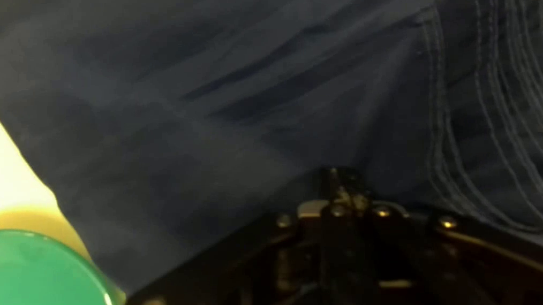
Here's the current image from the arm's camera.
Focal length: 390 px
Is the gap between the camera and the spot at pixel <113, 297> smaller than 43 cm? yep
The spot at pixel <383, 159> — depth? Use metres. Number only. 0.168
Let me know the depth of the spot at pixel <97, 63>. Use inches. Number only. 6.8
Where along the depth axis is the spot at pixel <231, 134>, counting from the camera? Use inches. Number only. 6.8
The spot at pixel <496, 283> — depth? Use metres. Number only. 0.109
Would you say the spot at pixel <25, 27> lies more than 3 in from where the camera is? yep
